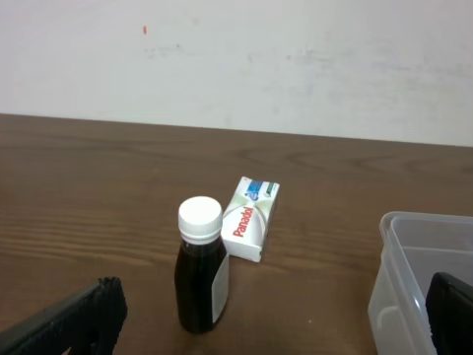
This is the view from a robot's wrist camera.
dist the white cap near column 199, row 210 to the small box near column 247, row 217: 13.2 centimeters
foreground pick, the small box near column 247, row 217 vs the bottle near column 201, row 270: the bottle
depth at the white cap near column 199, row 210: 21.8 centimeters
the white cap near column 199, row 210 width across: 2.9 centimeters
